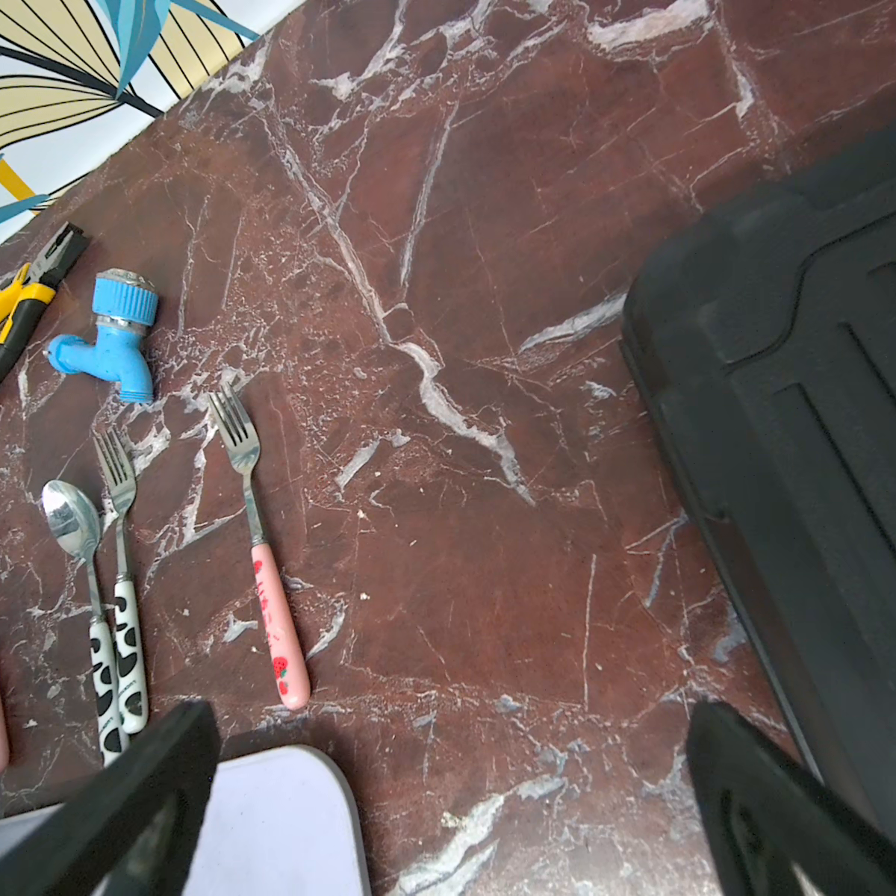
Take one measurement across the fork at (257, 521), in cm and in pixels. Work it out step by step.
True span ~ 18.6 cm
Endpoints: (224, 386), (303, 706)
Span in pixels = sqrt((303 - 224)**2 + (706 - 386)**2) = 330 px
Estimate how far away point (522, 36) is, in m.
0.298
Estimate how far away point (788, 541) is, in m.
0.136
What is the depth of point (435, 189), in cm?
29.9
